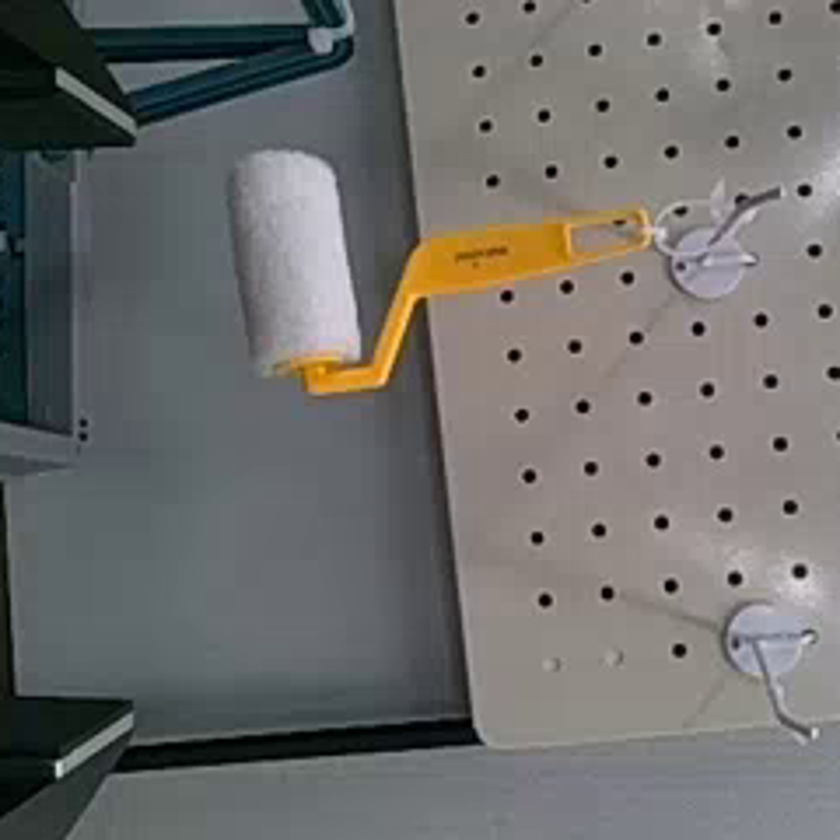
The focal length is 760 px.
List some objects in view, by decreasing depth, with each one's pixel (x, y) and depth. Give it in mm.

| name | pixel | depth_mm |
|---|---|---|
| white hook | [708, 264] | 350 |
| white hook | [764, 642] | 336 |
| yellow paint roller | [292, 267] | 282 |

